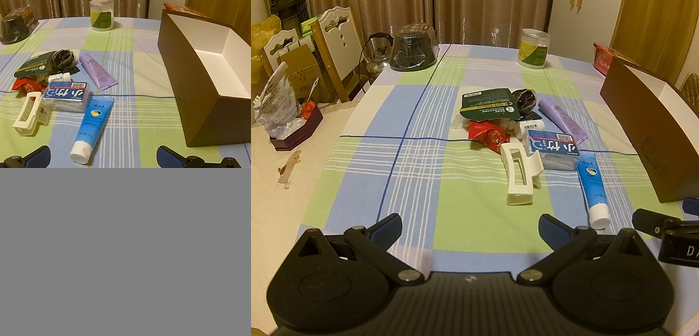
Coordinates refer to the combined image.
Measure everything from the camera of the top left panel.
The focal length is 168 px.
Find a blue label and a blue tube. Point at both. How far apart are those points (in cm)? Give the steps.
Blue label: pixel (67, 96), depth: about 29.1 cm
Blue tube: pixel (93, 122), depth: about 26.6 cm
Offset across the image: about 6.3 cm
Depth offset = 29.1 - 26.6 = 2.5 cm
Distance = sqrt(offset across the image^2 + depth offset^2) = sqrt(6.3^2 + 2.5^2) = 6.8 cm
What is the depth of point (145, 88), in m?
0.340
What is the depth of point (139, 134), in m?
0.269
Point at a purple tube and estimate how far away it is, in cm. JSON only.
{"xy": [97, 70], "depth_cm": 35.9}
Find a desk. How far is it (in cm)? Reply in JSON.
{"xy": [125, 46], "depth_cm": 46.0}
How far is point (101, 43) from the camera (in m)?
0.473
